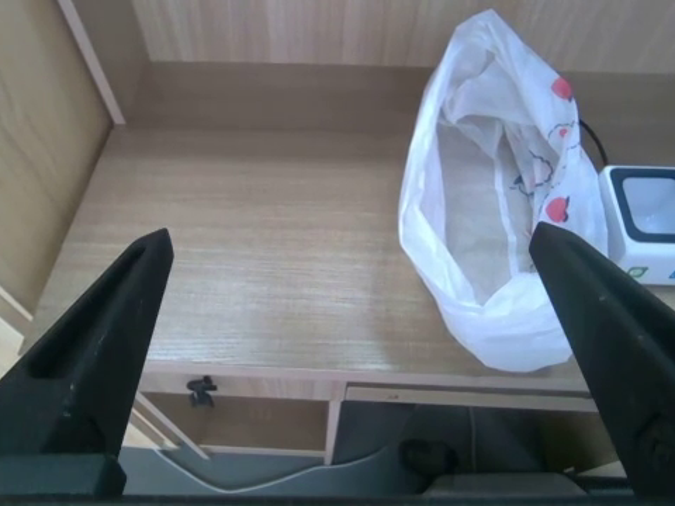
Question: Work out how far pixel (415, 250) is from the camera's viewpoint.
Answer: about 33.5 cm

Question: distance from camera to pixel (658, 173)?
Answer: about 44.5 cm

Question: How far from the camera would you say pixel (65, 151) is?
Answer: about 44.9 cm

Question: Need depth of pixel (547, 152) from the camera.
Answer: about 47.5 cm

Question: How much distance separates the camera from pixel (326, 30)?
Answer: about 56.8 cm

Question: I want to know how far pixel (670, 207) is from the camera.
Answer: about 42.9 cm

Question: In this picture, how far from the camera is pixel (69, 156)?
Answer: about 45.5 cm

